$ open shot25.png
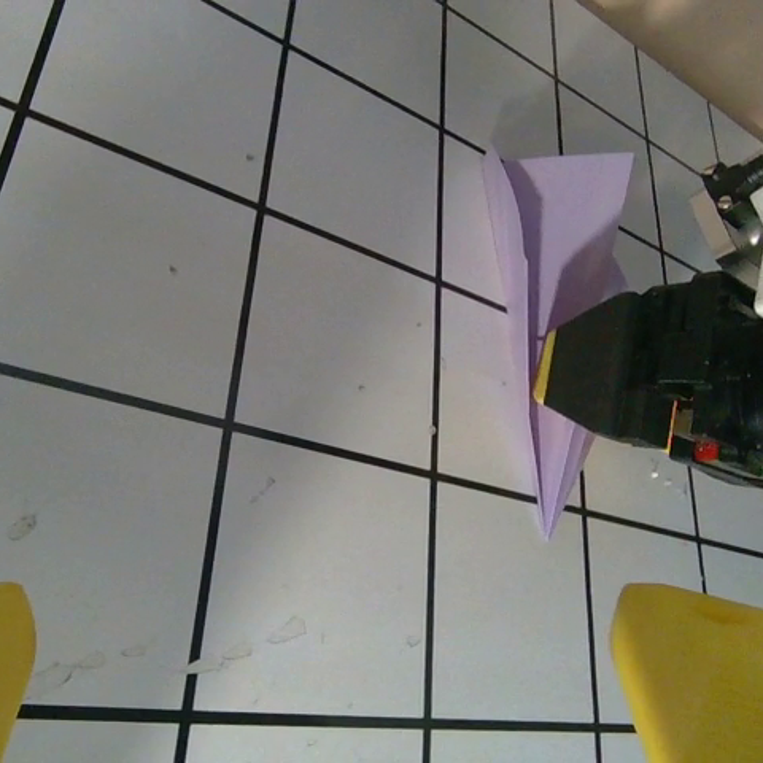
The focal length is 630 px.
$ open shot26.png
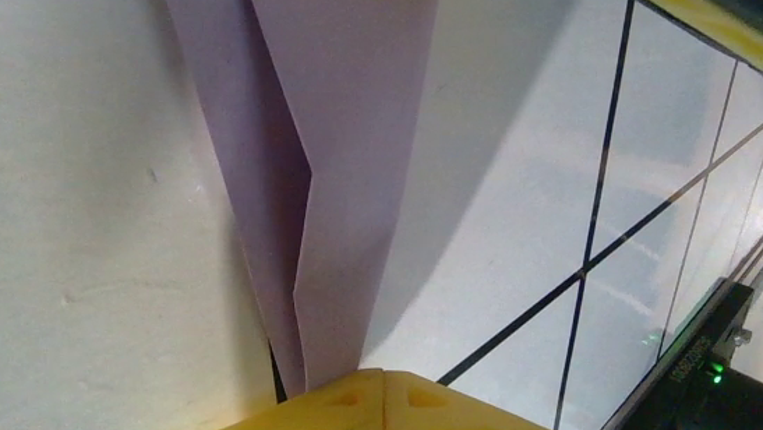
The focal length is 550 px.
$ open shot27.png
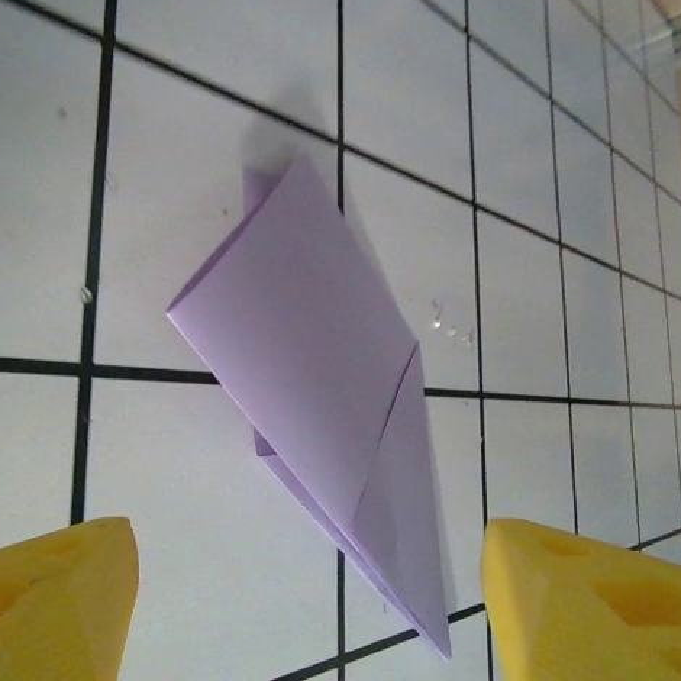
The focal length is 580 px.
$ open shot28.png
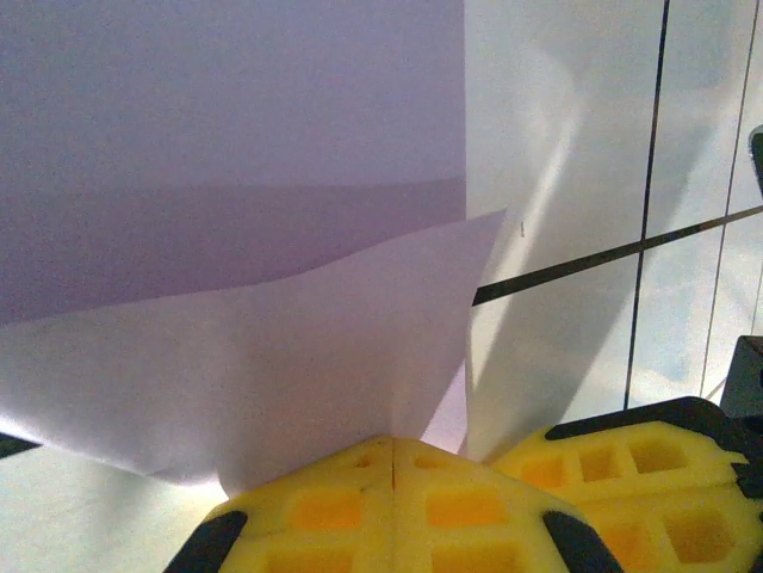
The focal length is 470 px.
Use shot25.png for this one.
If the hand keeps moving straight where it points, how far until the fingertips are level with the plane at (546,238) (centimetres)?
30.4cm
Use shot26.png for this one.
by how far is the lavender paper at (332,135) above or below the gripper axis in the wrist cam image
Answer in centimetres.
4.6cm up
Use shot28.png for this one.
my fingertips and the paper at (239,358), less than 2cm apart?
no
